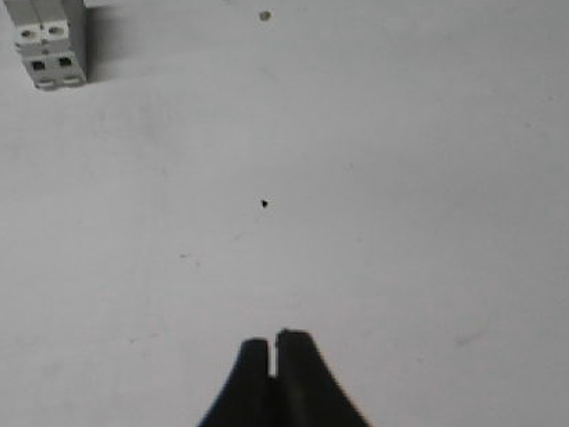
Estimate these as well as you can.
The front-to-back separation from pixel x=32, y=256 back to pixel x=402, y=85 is 6.6 centimetres.
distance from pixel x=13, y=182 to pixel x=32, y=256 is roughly 5.9 centimetres
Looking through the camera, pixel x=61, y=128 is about 45.2 centimetres away.
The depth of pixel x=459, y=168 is 42.2 centimetres.
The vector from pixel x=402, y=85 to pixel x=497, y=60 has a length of 6.9 centimetres.
